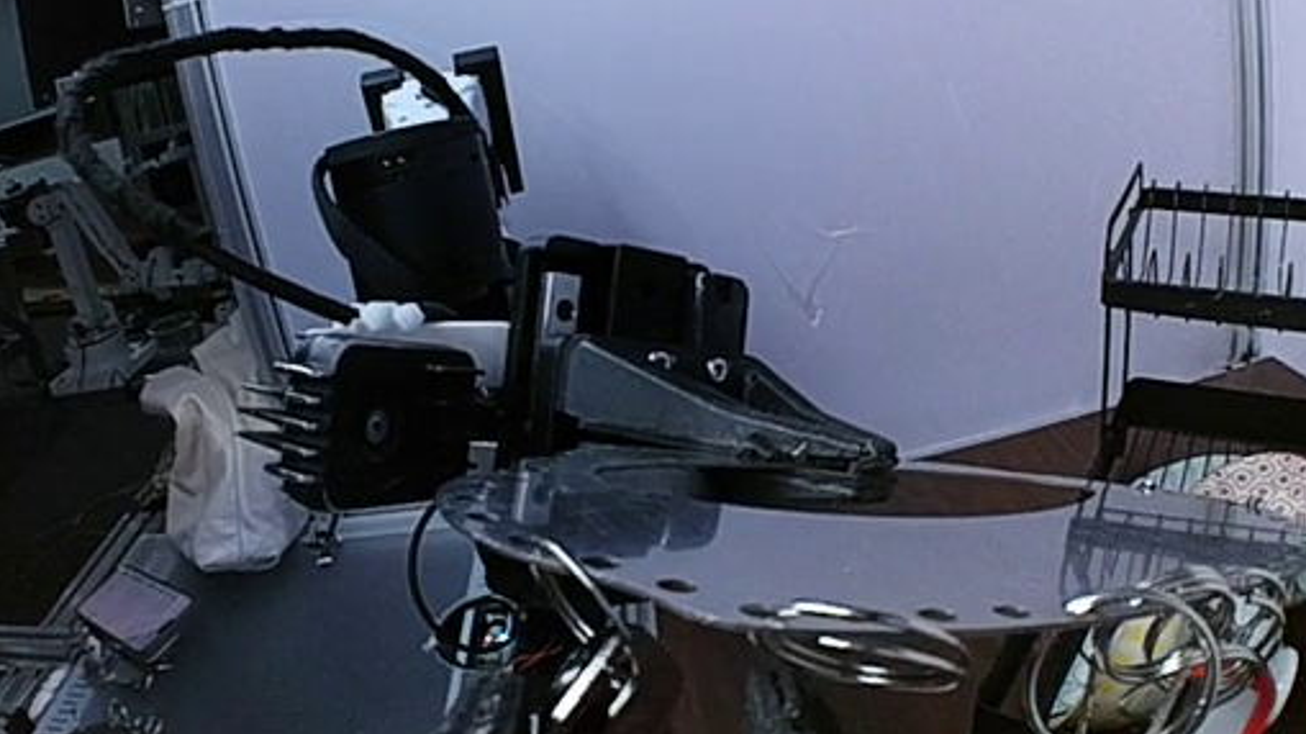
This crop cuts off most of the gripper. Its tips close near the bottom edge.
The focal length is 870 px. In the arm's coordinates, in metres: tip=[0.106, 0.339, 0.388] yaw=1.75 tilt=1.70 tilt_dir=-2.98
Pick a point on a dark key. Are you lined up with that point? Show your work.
Dark key: pixel (606, 732)
Going straight down, the gripper lands at: (635, 707)
Error right in the image ~ -0.003 m
Error up in the image ~ -0.007 m
Image right, in the arm's axes = (cos(yaw), sin(yaw)) = (cos(1.75), sin(1.75)) = (-0.178, 0.984)
Image up, in the arm's axes = (-sin(yaw), cos(yaw)) = (-0.984, -0.178)
Move = error right * image right + error up * image up = -0.003 * (-0.178, 0.984) + (-0.007) * (-0.984, -0.178) = (0.007, -0.002) m
Target = tip + move = (0.106, 0.339) + (0.007, -0.002) = (0.113, 0.337) m
Distance to move = sqrt(0.007**2 + (-0.002)**2) = 0.007 m
Lined up (within 0.02 m)? 0.007 < 0.02, so yes
